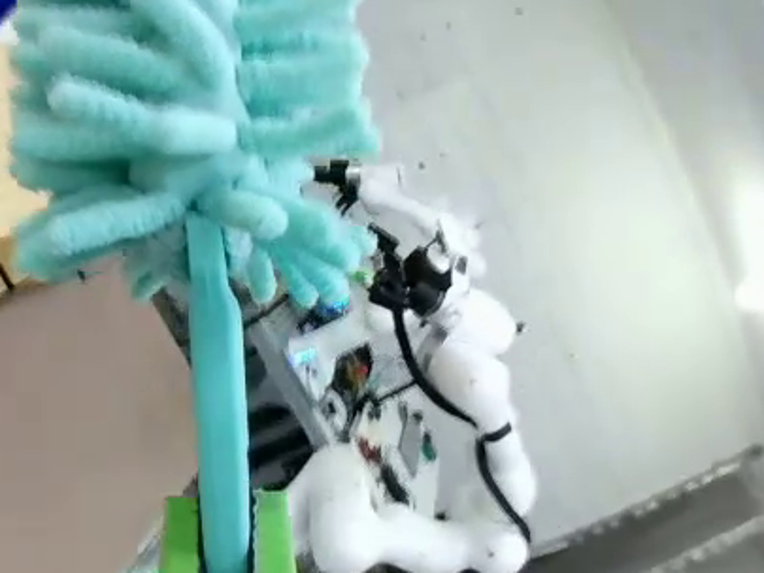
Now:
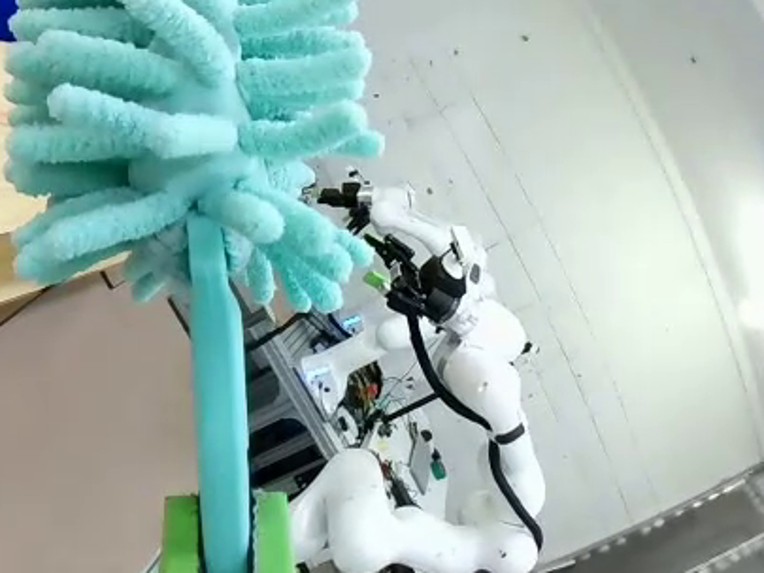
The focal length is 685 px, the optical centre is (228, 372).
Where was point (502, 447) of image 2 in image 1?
[489, 445]
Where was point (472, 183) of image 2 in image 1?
[465, 160]
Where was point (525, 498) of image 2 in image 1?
[513, 496]
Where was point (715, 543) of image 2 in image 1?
[710, 526]
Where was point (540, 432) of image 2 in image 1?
[529, 419]
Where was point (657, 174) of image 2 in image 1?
[653, 153]
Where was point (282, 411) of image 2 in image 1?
[267, 397]
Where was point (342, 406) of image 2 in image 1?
[330, 389]
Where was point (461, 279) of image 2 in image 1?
[446, 273]
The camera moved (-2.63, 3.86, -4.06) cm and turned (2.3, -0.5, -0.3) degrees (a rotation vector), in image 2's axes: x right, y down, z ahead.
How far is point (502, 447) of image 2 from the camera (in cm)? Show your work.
In image 1: (489, 445)
Lens distortion: too large to triangulate
Depth ≈ 108.8 cm
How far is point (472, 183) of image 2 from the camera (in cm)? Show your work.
In image 1: (465, 160)
Lens distortion: too large to triangulate
Depth ≈ 347.0 cm
